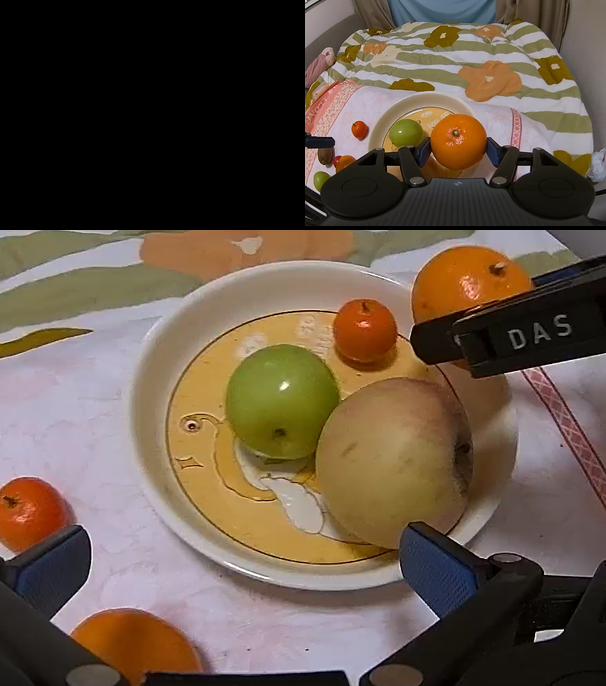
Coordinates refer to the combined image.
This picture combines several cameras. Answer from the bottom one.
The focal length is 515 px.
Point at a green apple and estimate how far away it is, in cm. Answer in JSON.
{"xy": [281, 400], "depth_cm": 22.6}
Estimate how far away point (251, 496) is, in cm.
24.6
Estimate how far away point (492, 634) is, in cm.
7.2
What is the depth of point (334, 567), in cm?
21.9
